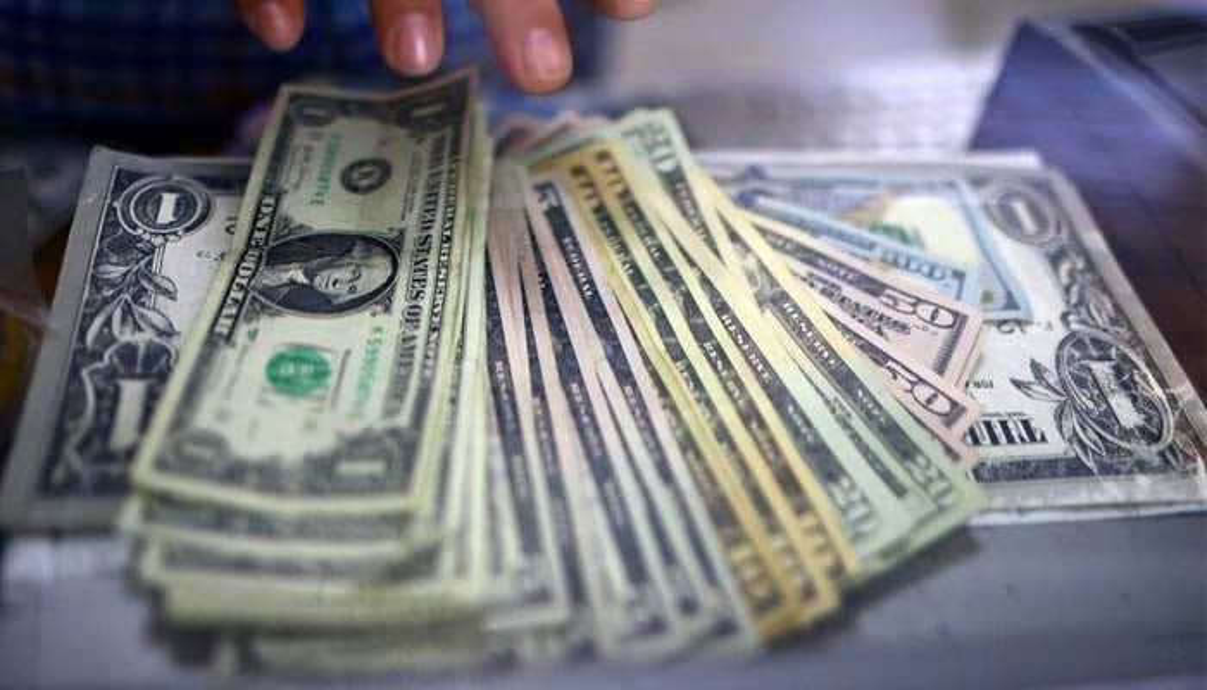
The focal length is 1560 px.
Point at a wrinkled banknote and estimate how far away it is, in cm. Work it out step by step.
Location: (331, 311)
Endpoints: (256, 508), (421, 87)
Apparent size = sqrt((421 - 256)**2 + (508 - 87)**2) = 452 px
True size ~ 12.4 cm
Depth = focal length * true size / apparent size = 1560 * 12.4 / 452 = 42.8 cm
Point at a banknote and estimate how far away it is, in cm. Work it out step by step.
Location: (704, 383)
Endpoints: (569, 156), (831, 608)
Apparent size = sqrt((831 - 569)**2 + (608 - 156)**2) = 522 px
True size ~ 14.3 cm
Depth = focal length * true size / apparent size = 1560 * 14.3 / 522 = 42.7 cm
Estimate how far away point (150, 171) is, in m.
0.47
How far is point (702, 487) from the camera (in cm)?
40.1
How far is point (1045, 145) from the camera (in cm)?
54.2
